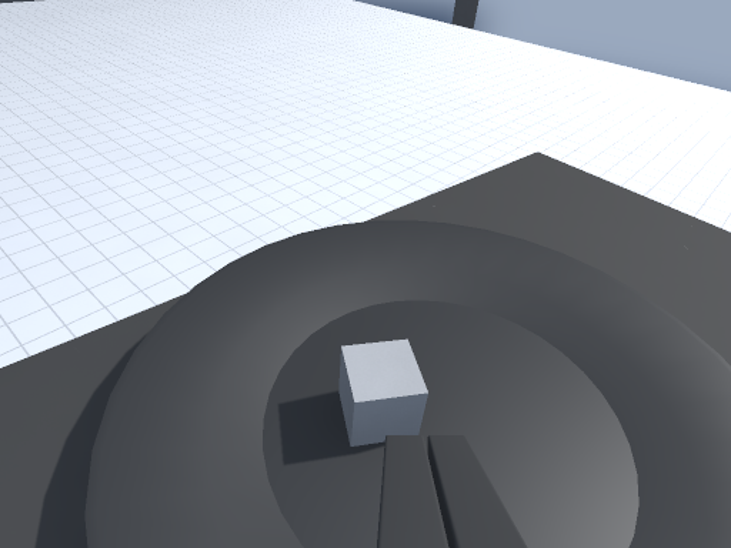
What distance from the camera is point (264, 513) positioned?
0.510 ft

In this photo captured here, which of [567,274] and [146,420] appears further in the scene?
[567,274]

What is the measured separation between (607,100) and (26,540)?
623 mm

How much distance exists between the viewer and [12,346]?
212mm

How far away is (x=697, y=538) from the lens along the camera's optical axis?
15.5 cm

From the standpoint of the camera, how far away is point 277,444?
17.7 centimetres

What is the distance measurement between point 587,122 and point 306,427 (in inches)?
17.72

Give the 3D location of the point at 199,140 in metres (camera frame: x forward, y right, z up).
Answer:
(0.393, -0.134, 0.108)

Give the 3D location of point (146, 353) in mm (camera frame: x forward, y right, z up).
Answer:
(187, -84, -30)

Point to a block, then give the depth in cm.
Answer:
[380,391], 16.6 cm

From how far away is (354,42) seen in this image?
0.690 m

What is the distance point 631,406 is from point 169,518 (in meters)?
0.177

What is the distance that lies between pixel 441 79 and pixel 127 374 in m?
0.511

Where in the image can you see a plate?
[496, 363]

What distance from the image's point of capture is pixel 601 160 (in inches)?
16.48

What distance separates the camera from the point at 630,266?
0.290m

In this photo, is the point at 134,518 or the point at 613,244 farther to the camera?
the point at 613,244

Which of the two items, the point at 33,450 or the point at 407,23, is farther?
the point at 407,23

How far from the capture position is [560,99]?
0.547 m
